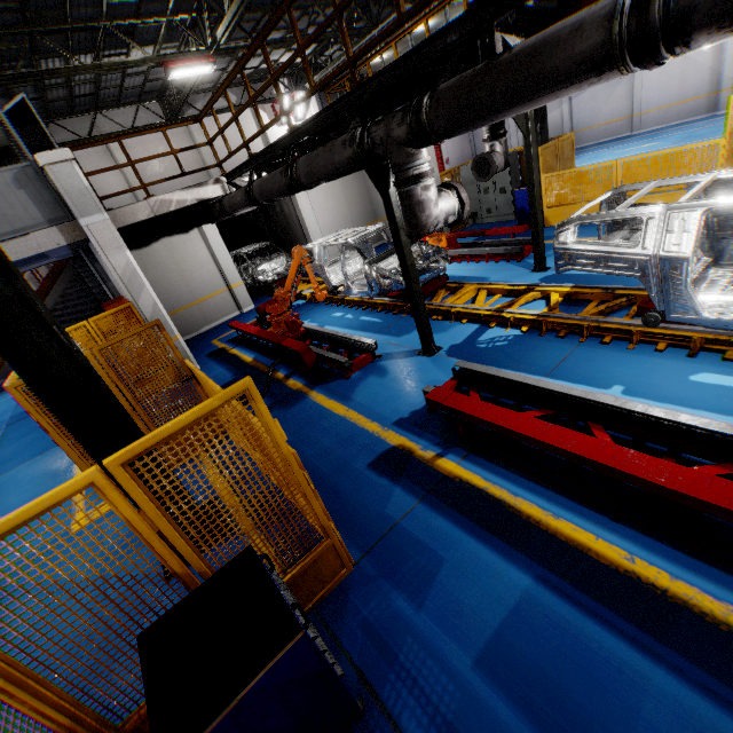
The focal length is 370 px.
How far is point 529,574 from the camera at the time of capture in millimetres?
3037

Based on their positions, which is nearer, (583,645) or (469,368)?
(583,645)

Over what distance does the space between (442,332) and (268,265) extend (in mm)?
10329

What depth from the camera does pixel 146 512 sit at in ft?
7.57

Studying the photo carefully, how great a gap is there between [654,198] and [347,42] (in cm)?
868

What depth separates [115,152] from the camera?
17.1m

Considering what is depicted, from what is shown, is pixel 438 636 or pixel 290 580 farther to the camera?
pixel 290 580

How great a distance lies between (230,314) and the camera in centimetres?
1391

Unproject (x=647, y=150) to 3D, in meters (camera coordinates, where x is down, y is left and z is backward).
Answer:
(-10.01, -13.04, -17.00)

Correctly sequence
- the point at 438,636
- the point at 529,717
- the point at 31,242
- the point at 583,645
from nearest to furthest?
the point at 529,717 < the point at 583,645 < the point at 438,636 < the point at 31,242

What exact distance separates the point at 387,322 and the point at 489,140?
14.8 ft

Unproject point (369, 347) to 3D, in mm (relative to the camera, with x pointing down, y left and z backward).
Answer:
(-371, -56, -7191)

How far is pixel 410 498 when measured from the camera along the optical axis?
4074mm

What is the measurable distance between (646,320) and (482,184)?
10723mm

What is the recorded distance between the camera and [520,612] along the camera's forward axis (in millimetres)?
2826

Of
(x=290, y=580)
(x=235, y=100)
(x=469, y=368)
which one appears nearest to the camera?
(x=290, y=580)

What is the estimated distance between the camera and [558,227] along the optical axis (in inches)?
200

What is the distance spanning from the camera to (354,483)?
4.53 m

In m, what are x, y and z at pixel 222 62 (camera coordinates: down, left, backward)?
(-13.70, 6.48, -16.52)

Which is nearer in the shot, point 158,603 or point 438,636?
point 158,603

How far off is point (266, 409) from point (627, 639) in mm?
2949

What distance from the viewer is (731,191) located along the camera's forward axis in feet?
15.6

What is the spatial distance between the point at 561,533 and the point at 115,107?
2334 cm
